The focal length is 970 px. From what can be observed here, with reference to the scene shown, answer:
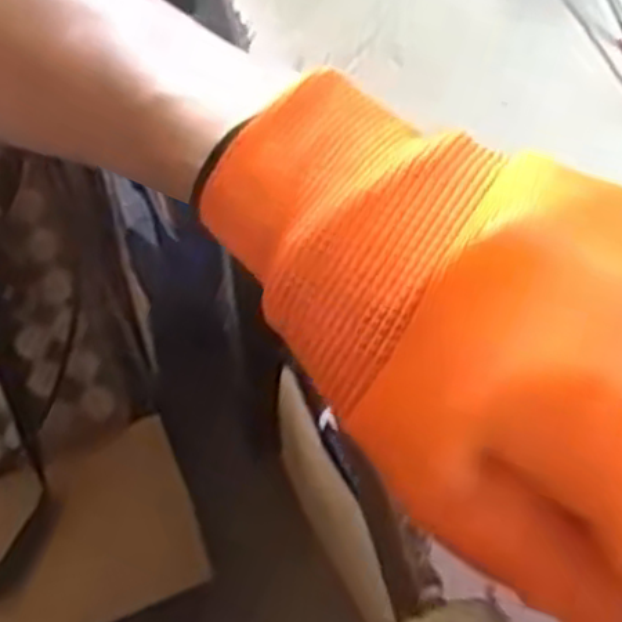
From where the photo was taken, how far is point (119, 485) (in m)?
0.936

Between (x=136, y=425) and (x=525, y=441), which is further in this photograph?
(x=136, y=425)

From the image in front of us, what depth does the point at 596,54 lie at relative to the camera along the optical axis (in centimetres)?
38.8

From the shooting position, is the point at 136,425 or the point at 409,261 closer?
the point at 409,261

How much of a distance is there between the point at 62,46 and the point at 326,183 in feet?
0.390

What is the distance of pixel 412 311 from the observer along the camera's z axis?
223 millimetres

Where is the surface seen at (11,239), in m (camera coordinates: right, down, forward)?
(-0.272, -0.065, 0.871)

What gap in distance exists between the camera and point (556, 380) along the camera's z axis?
0.674 ft

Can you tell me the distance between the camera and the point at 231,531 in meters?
1.047

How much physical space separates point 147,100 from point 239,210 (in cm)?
5.3

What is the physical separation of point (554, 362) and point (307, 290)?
63 mm

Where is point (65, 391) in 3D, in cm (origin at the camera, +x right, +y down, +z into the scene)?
(-22.5, 7.1, 90.2)

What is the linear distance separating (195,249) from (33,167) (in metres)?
0.164

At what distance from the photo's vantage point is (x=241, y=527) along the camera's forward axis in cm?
104.7

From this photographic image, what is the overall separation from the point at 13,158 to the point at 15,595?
1.272 ft

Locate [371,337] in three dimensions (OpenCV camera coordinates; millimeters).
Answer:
(14, 5, 233)

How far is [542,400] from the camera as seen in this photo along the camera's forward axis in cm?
20.7

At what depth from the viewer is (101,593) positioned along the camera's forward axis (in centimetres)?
91.6

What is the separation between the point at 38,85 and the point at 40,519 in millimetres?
679

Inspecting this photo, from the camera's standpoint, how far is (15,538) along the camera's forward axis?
3.012 feet
